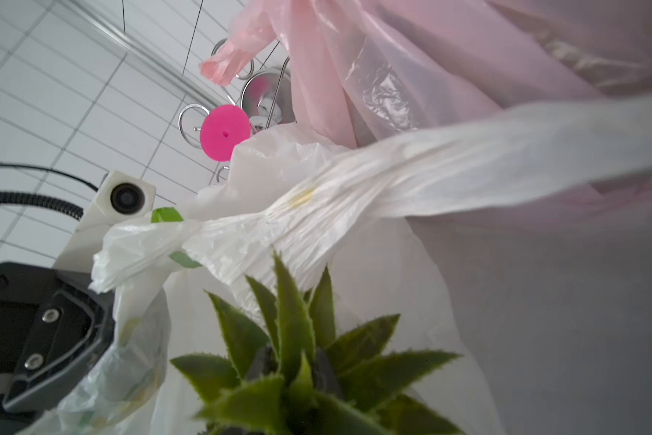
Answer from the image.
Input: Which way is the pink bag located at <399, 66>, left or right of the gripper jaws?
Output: To grasp the pink bag located at <399, 66>, the jaws have to slide right.
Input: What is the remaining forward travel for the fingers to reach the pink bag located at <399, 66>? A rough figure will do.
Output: Looking down the gripper's axis, the fingertips are behind the pink bag located at <399, 66> by 84 millimetres.
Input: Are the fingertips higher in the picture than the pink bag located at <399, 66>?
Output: No.
